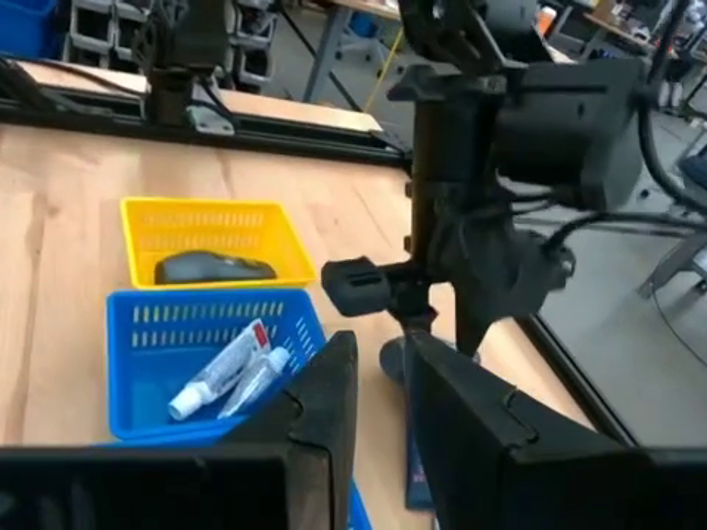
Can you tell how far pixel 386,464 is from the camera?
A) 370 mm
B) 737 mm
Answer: A
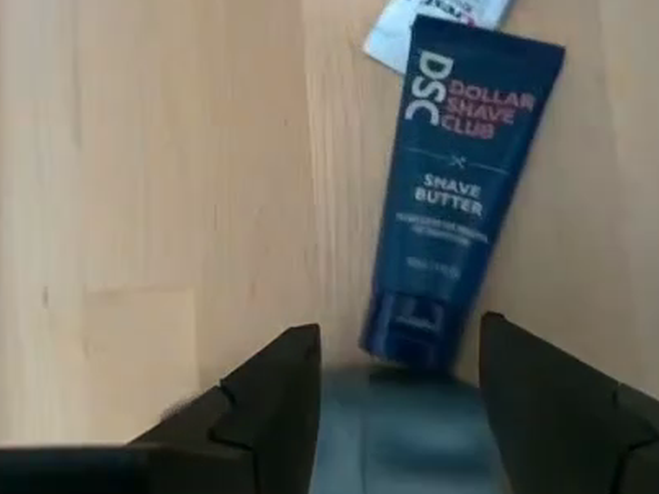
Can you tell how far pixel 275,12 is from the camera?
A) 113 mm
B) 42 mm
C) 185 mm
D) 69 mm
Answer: C
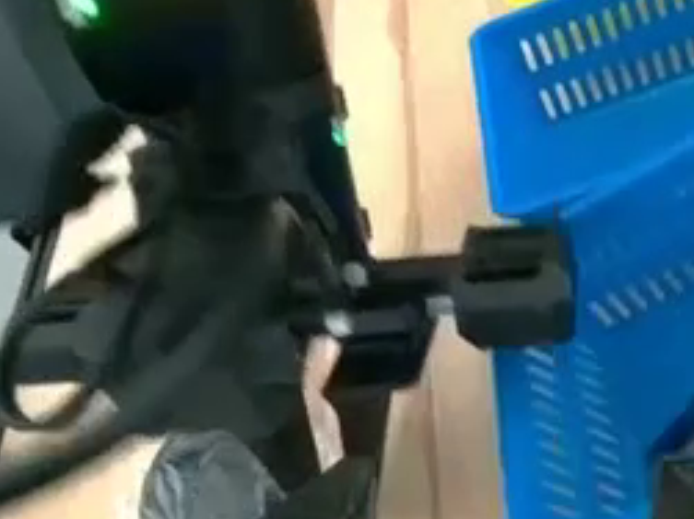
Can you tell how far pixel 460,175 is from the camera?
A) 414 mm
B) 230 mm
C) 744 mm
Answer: A
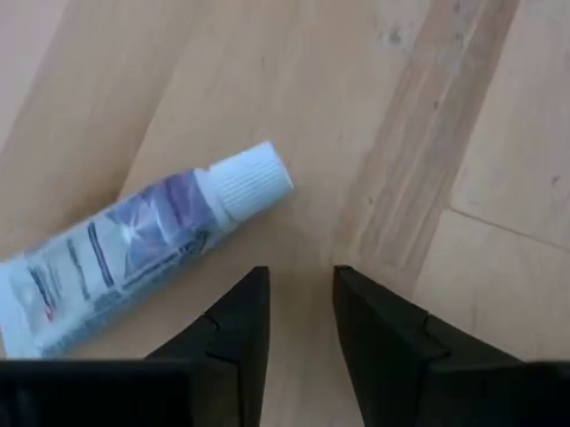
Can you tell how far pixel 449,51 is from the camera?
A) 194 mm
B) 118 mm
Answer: B
